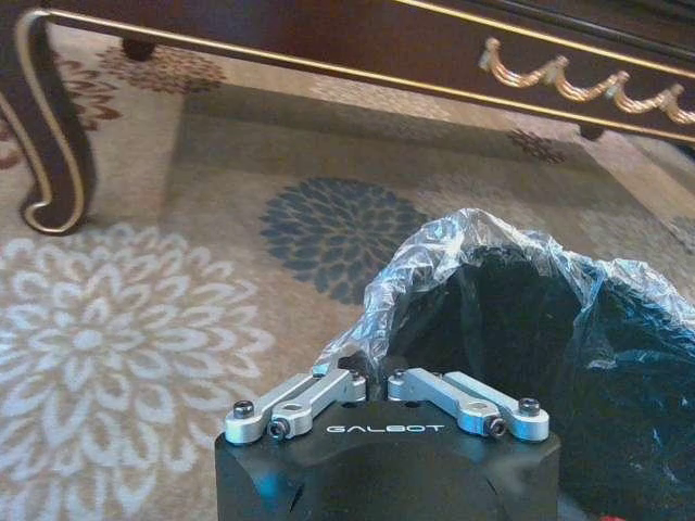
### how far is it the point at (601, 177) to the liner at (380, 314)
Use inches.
That's roughly 55.8 in.

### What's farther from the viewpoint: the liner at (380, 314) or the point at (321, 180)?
The point at (321, 180) sits farther back.

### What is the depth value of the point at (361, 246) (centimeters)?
The depth is 80.1 cm.

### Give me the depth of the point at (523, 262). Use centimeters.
Approximately 26.0 cm.

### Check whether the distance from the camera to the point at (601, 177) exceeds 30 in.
Yes.

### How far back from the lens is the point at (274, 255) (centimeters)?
I'd estimate 72.6 cm.

